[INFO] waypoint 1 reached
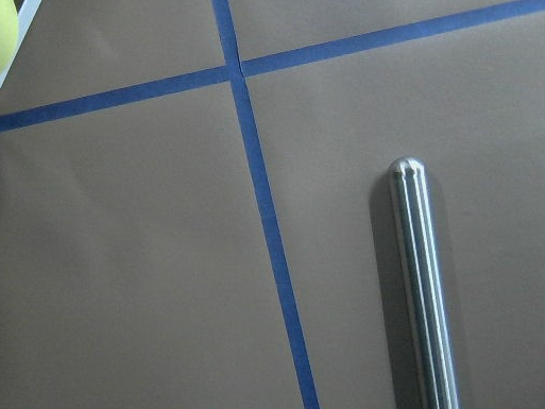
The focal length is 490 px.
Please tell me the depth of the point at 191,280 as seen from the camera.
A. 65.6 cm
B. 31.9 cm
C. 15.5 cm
B. 31.9 cm
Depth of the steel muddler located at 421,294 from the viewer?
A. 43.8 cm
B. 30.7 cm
B. 30.7 cm
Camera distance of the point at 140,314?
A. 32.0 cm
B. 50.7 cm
A. 32.0 cm
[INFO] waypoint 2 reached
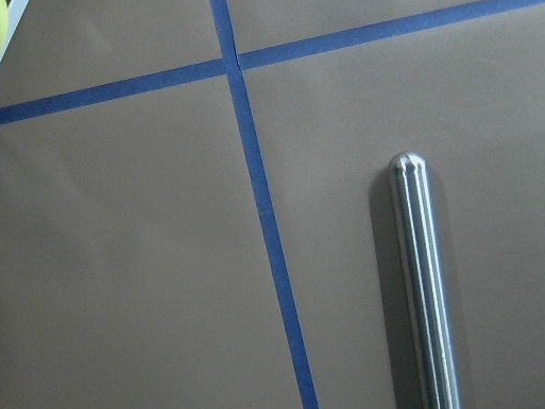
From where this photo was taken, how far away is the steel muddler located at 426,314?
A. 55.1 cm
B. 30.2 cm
B. 30.2 cm
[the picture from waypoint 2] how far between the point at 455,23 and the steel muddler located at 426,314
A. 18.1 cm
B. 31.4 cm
A. 18.1 cm
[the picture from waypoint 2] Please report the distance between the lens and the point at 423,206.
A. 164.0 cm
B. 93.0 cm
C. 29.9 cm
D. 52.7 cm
C. 29.9 cm
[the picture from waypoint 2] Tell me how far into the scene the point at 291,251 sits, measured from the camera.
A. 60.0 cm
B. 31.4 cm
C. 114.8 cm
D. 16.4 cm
B. 31.4 cm
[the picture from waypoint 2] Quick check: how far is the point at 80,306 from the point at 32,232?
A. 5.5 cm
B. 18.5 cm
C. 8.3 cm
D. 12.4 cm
A. 5.5 cm
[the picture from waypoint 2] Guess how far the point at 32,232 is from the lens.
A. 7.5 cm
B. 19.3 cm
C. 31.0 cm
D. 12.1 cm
C. 31.0 cm
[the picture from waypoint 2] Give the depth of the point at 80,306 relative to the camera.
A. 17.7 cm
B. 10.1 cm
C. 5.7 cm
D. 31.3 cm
D. 31.3 cm
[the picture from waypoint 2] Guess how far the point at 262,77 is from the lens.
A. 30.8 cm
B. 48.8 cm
A. 30.8 cm
